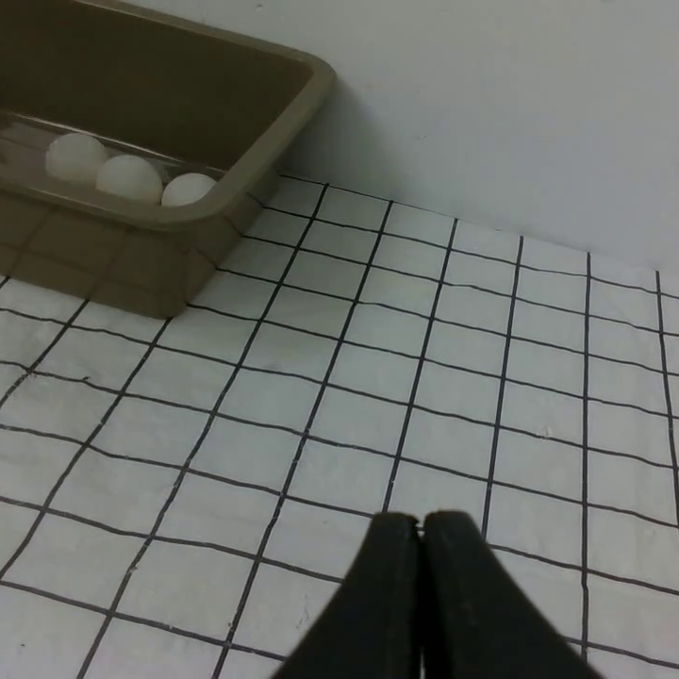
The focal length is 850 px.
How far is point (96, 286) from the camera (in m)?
0.470
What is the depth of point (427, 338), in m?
0.505
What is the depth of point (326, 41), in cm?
55.3
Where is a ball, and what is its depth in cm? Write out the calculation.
Pixel: (74, 158)
Edge pixels: (47, 150), (102, 164)
Size in pixels = √((102 - 47)² + (164 - 150)²) = 57 px
Actual size ≈ 3.3 cm
Depth = focal length × actual size / size in pixels = 850 × 3.3 / 57 = 49.2 cm
